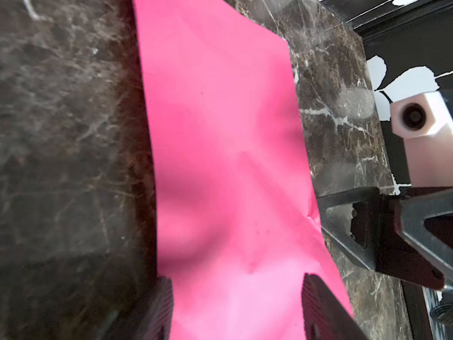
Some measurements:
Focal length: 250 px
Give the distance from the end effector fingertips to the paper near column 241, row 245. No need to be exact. Approx. 34 millimeters
